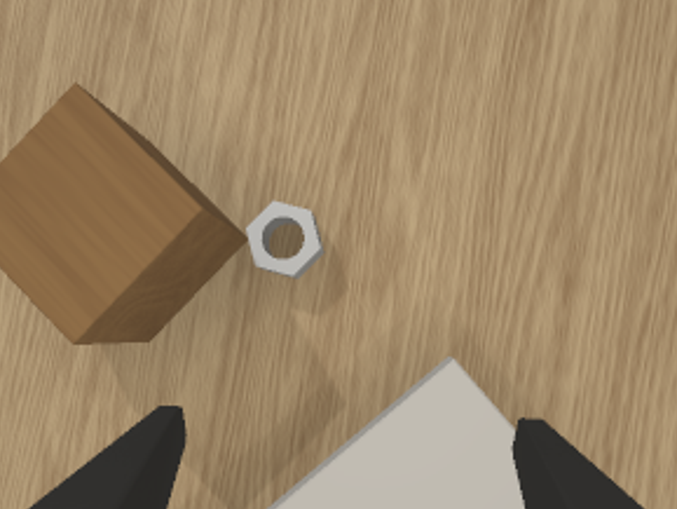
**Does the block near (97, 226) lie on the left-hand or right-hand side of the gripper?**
left

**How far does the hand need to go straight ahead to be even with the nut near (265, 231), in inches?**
5.0

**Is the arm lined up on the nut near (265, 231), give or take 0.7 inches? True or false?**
False

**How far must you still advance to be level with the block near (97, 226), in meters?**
0.084

